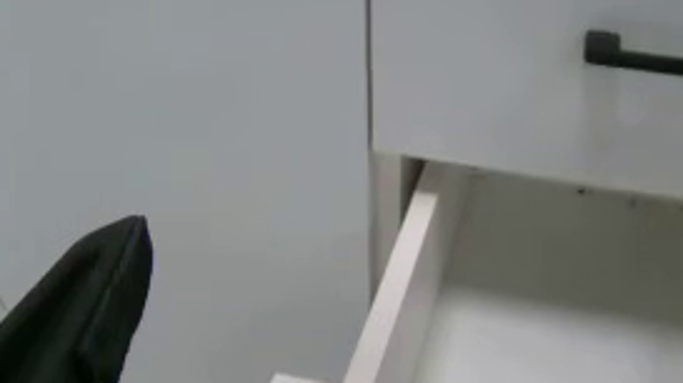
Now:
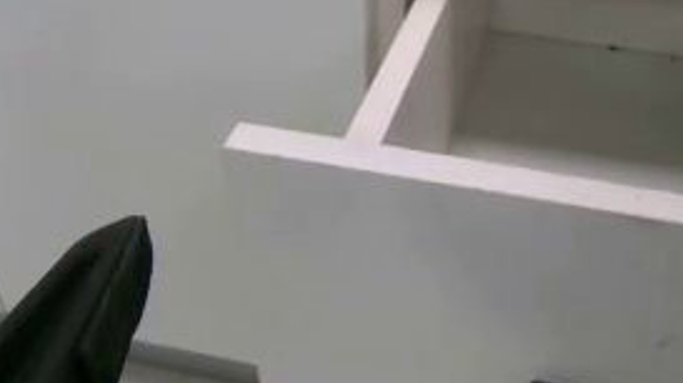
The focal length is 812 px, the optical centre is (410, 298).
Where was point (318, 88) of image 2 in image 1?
[327, 259]
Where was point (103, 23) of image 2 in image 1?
[149, 201]
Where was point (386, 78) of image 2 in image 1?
[389, 294]
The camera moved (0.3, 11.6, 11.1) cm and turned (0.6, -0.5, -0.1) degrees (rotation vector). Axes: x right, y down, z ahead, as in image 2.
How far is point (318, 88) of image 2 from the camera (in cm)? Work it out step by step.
In image 1: (327, 259)
Lens distortion: small
Without the rotation = (327, 259) rotated by (-0.6, 0.5, 0.1) degrees = (334, 267)
Parallax in y = 267 - 88 = 179 px
Pixels from centre = 267 - 298 = -31 px
Depth = (focal length × move down - pixels from centre × move ahead) / parallax = (812 × 11.6 - (-31) × 11.1) / 179 = (9419.2 - (-344.1)) / 179 = 9763.3 / 179 = 54.5 cm
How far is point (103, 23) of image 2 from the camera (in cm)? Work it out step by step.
In image 1: (149, 201)
Lens distortion: small
Without the rotation = (149, 201) rotated by (-0.6, 0.5, 0.1) degrees = (157, 209)
Parallax in y = 209 - 23 = 186 px
Pixels from centre = 209 - 298 = -89 px
Depth = (focal length × move down - pixels from centre × move ahead) / parallax = (812 × 11.6 - (-89) × 11.1) / 186 = (9419.2 - (-987.9)) / 186 = 10407.1 / 186 = 56.0 cm
